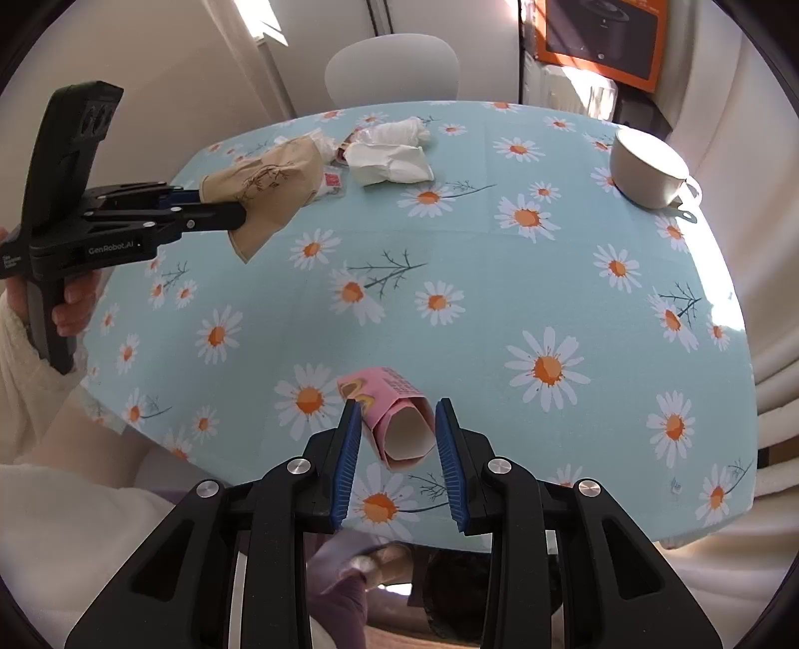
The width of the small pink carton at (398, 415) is 2.7 cm.
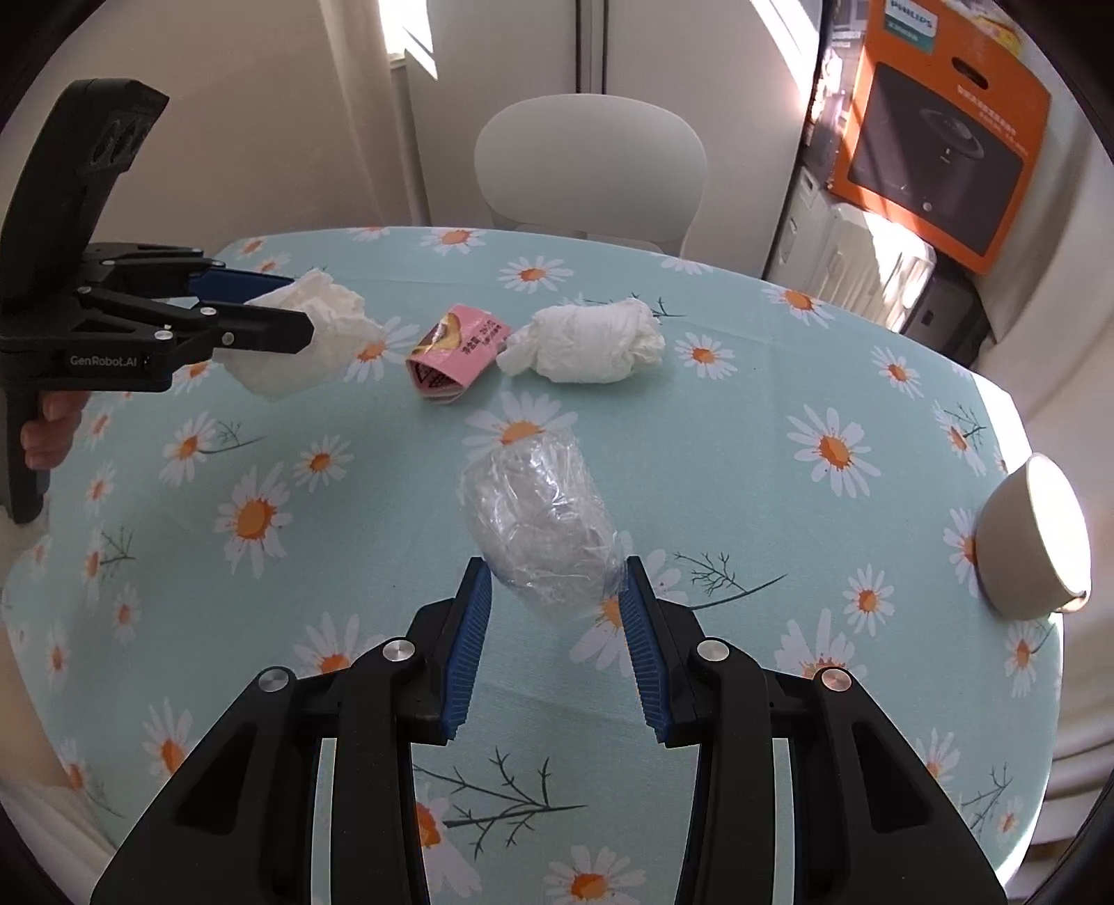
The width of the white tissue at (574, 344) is 4.1 cm.
